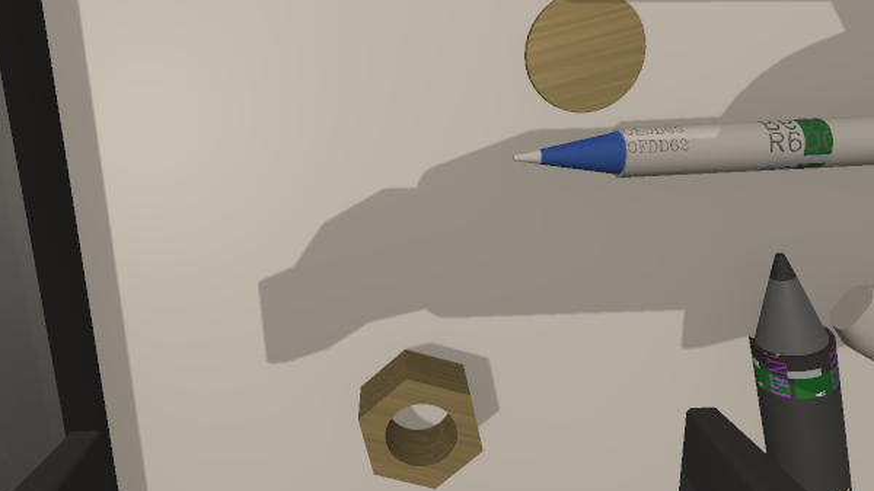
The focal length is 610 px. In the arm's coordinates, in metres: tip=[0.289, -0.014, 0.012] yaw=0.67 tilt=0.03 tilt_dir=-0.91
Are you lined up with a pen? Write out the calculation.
Pen: at (717, 147)
Spot straight below the gripper: (395, 337)
Error right in the picture ≈ 0.067 m
Error up in the picture ≈ 0.046 m
Picture right, in the arm's axes = (cos(yaw), sin(yaw)) = (cos(0.67), sin(0.67)) = (0.784, 0.621)
Picture up, in the arm's axes = (-sin(yaw), cos(yaw)) = (-0.621, 0.784)
Move = error right × picture right + error up × picture up = 0.067 × (0.784, 0.621) + 0.046 × (-0.621, 0.784) = (0.024, 0.078) m
New position = tip + move = (0.289, -0.014) + (0.024, 0.078) = (0.313, 0.064) m
Distance to move = √(0.024² + 0.078²) = 0.082 m
Lined up (within 0.02 m)? 0.082 ≥ 0.02, so no
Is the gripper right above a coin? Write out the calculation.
Coin: at (584, 50)
Spot straight below the gripper: (395, 337)
Error right in the picture ≈ 0.041 m
Error up in the picture ≈ 0.066 m
Picture right, in the arm's axes = (cos(yaw), sin(yaw)) = (cos(0.67), sin(0.67)) = (0.784, 0.621)
Picture up, in the arm's axes = (-sin(yaw), cos(yaw)) = (-0.621, 0.784)
Move = error right × picture right + error up × picture up = 0.041 × (0.784, 0.621) + 0.066 × (-0.621, 0.784) = (-0.009, 0.077) m
New position = tip + move = (0.289, -0.014) + (-0.009, 0.077) = (0.280, 0.063) m
Distance to move = √((-0.009)² + 0.077²) = 0.078 m
Lined up (within 0.02 m)? 0.078 ≥ 0.02, so no
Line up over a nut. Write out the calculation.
Nut: at (424, 446)
Spot straight below the gripper: (395, 337)
Error right in the picture ≈ 0.006 m
Error up in the picture ≈ -0.025 m
Picture right, in the arm's axes = (cos(yaw), sin(yaw)) = (cos(0.67), sin(0.67)) = (0.784, 0.621)
Picture up, in the arm's axes = (-sin(yaw), cos(yaw)) = (-0.621, 0.784)
Move = error right × picture right + error up × picture up = 0.006 × (0.784, 0.621) + (-0.025) × (-0.621, 0.784) = (0.020, -0.016) m
New position = tip + move = (0.289, -0.014) + (0.020, -0.016) = (0.309, -0.030) m
Distance to move = √(0.020² + (-0.016)²) = 0.026 m
Already lined up (within 0.02 m)? 0.026 ≥ 0.02, so no
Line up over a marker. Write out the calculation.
Marker: at (801, 392)
Spot straight below the gripper: (395, 337)
Error right in the picture ≈ 0.089 m
Error up in the picture ≈ -0.008 m
Picture right, in the arm's axes = (cos(yaw), sin(yaw)) = (cos(0.67), sin(0.67)) = (0.784, 0.621)
Picture up, in the arm's axes = (-sin(yaw), cos(yaw)) = (-0.621, 0.784)
Move = error right × picture right + error up × picture up = 0.089 × (0.784, 0.621) + (-0.008) × (-0.621, 0.784) = (0.075, 0.049) m
New position = tip + move = (0.289, -0.014) + (0.075, 0.049) = (0.364, 0.035) m
Distance to move = √(0.075² + 0.049²) = 0.090 m
Already lined up (within 0.02 m)? 0.090 ≥ 0.02, so no
